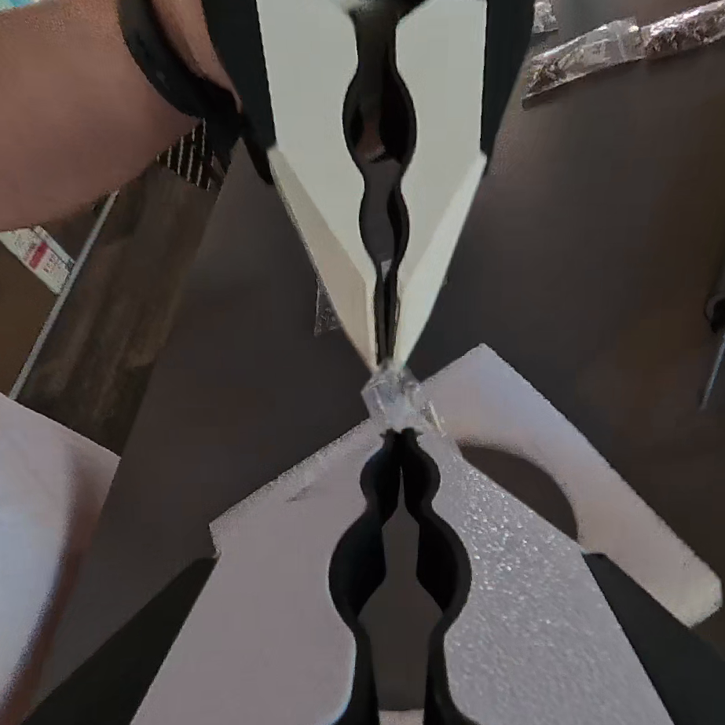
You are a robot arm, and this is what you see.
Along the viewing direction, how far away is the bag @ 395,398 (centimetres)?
17.1cm.
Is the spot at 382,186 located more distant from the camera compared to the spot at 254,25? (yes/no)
Yes.
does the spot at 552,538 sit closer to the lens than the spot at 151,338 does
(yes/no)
Yes.
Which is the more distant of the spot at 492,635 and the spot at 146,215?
The spot at 146,215.
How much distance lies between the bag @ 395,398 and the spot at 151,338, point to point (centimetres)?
259.0cm.
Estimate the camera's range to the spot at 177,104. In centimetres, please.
32.4cm.
